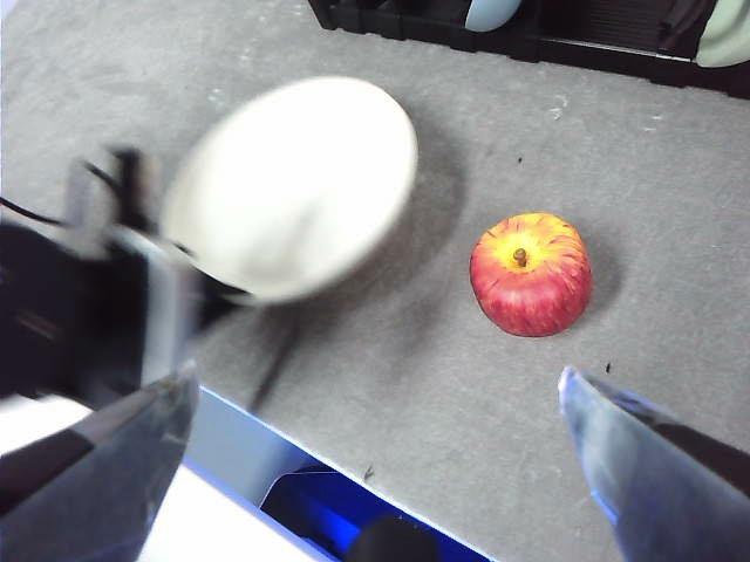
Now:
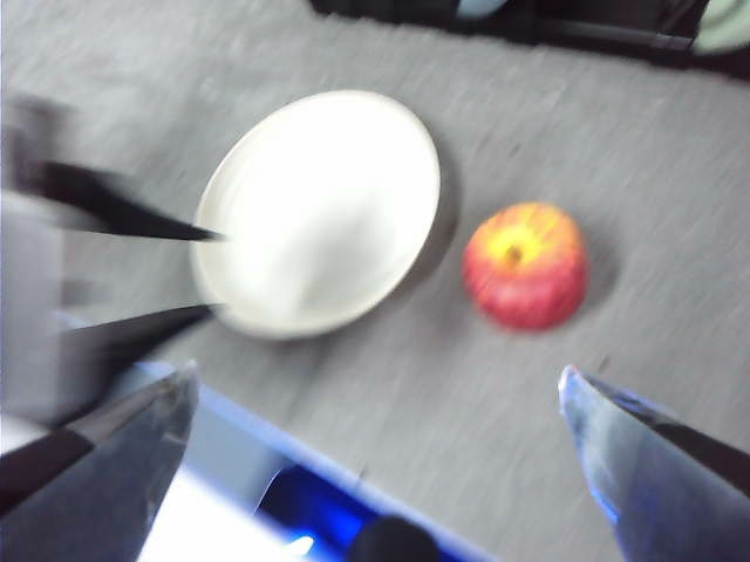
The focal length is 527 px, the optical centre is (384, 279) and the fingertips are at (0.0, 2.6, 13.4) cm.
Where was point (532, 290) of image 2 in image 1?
[537, 294]
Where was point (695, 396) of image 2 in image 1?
[698, 400]
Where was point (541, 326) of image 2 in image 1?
[546, 329]
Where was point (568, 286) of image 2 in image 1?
[572, 291]
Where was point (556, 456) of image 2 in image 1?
[560, 456]
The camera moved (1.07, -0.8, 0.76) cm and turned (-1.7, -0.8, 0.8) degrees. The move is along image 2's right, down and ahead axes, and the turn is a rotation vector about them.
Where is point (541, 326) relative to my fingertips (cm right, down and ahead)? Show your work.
In image 1: (546, 329)
Lens distortion: small
Without the rotation = (546, 329) rotated by (1.7, 0.8, -0.8) degrees = (554, 311)
Disparity in y = 311 − 326 = -15 px
Pixels from centre = 311 − 279 = 32 px
Depth = (focal length × move down − pixels from centre × move ahead) / disparity = (527 × (-0.8) − 32 × 0.76) / (-15) = (-421.6 − 24.32) / (-15) = -445.92 / (-15) = 29.7 cm
Right of the camera = (x − centre x) × depth / focal length = (541 − 384) × 29.7 / 527 = 8.8 cm
Down from the camera = (y − centre y) × depth / focal length = (326 − 279) × 29.7 / 527 = 2.6 cm
Offset = (right, down, depth) − fingertips = (8.8, 2.6, 29.7) − (0.0, 2.6, 13.4) = (8.8, 0.0, 16.3) cm
Between the fingers? no
